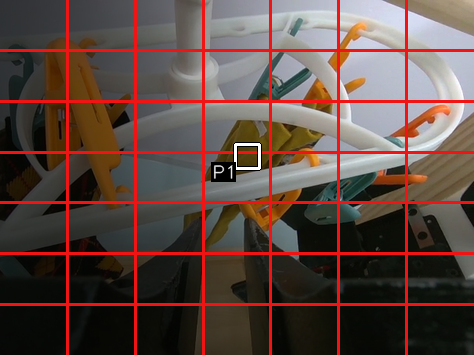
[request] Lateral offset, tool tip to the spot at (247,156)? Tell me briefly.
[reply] Roughly 0.015 metres to the right for the spot at (247,156).
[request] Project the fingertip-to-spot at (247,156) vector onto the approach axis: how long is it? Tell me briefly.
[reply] Approximately 0.055 metres.
